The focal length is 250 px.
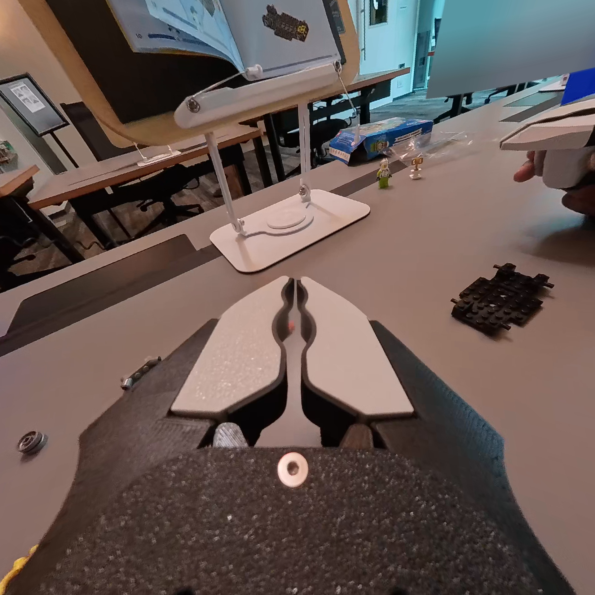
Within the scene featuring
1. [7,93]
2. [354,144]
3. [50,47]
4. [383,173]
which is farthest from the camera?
[7,93]

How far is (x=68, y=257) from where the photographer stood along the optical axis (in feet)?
5.069

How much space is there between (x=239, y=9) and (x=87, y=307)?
38.1cm

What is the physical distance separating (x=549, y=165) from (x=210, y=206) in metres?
2.780

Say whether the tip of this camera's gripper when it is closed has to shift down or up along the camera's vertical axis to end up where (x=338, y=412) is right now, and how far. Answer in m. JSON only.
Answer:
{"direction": "down", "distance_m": 0.040}

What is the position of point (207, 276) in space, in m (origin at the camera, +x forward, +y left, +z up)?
(0.332, 0.120, 0.028)

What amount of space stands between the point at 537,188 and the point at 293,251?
1.120 feet

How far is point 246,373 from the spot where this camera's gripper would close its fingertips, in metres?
0.078

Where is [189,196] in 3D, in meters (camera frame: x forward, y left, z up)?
(3.043, 1.320, 1.237)

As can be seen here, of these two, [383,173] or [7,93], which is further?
[7,93]

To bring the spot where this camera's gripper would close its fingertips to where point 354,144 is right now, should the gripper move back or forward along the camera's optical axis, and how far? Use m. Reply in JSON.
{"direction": "forward", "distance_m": 0.392}

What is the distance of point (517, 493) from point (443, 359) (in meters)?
0.080

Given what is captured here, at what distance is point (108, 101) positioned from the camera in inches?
8.40

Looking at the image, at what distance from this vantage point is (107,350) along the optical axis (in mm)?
261

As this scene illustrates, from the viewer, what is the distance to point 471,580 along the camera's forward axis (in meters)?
0.037

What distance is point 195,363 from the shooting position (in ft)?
0.248

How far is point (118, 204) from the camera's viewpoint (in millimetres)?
1443

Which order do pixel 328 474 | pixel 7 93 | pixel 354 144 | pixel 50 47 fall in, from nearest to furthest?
pixel 328 474, pixel 50 47, pixel 354 144, pixel 7 93

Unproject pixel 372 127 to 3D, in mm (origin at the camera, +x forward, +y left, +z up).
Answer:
(578, -174, 394)

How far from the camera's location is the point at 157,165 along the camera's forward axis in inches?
50.30

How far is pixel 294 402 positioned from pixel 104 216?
3.862 metres

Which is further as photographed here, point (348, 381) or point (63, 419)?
point (63, 419)

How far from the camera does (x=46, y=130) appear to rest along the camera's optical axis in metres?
1.786

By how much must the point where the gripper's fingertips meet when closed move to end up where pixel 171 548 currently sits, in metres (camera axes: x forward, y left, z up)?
(-0.104, 0.018, -0.049)

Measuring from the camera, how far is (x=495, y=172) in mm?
399

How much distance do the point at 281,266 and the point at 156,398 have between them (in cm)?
26.1
